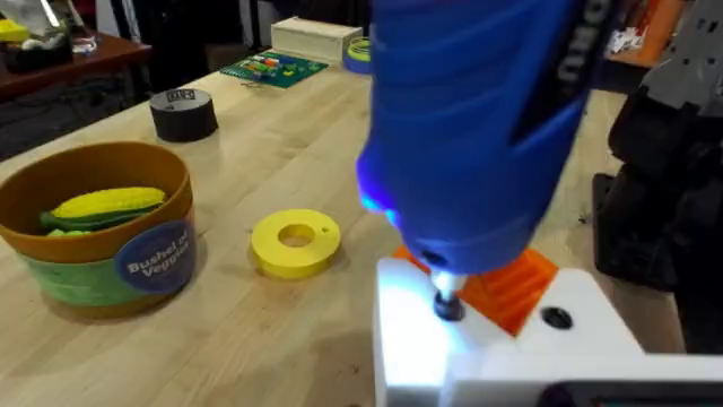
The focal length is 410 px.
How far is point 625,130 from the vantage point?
392 millimetres

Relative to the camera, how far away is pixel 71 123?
2.584m

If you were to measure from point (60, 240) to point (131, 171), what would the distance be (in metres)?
0.137

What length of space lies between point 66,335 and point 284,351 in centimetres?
17.4

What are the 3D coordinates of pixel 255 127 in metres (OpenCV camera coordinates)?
(-0.159, -0.124, 0.637)

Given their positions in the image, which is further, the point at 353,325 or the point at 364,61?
the point at 364,61

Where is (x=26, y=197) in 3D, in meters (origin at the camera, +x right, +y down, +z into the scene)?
(-0.271, -0.008, 0.336)

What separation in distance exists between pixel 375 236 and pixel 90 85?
11.343ft

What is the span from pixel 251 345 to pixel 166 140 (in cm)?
38.4

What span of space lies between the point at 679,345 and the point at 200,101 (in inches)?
24.71

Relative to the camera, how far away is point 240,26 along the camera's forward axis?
2253mm

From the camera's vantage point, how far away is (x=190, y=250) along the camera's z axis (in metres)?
0.358

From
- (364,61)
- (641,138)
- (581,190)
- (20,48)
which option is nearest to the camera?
(641,138)

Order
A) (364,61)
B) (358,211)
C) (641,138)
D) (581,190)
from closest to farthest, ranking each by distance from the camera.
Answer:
1. (641,138)
2. (358,211)
3. (581,190)
4. (364,61)

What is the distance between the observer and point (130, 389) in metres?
0.293

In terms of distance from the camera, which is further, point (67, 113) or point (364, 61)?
point (67, 113)

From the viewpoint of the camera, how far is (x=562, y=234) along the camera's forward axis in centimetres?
46.0

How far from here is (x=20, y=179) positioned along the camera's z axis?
333mm

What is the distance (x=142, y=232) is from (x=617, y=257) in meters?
0.436

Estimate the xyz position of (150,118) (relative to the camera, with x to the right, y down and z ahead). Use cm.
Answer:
(-32.6, -14.0, 64.6)

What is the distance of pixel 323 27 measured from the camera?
0.943m

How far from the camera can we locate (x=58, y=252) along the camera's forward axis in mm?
278

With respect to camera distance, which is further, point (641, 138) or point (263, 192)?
point (263, 192)
